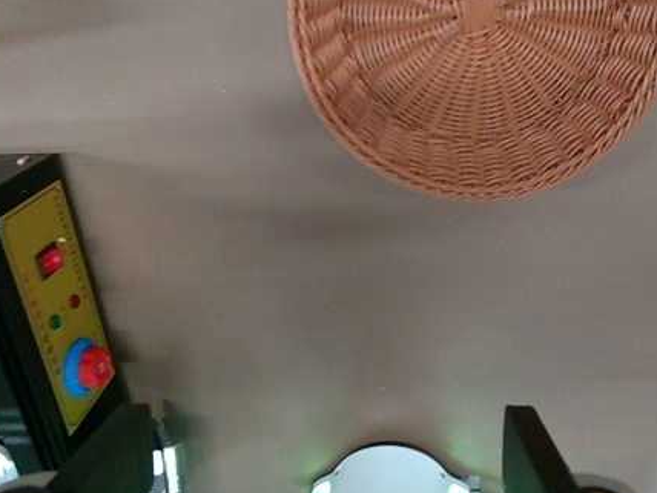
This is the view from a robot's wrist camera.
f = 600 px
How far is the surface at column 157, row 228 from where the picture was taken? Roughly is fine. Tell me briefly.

About 613 mm from the camera.

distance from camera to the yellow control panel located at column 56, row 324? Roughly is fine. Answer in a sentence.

The camera is 587 mm from the yellow control panel located at column 56, row 324.

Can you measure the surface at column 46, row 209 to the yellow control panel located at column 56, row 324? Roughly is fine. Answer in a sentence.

I'd say 110 mm.

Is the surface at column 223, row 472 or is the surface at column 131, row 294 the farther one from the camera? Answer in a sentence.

The surface at column 223, row 472, it's more distant.

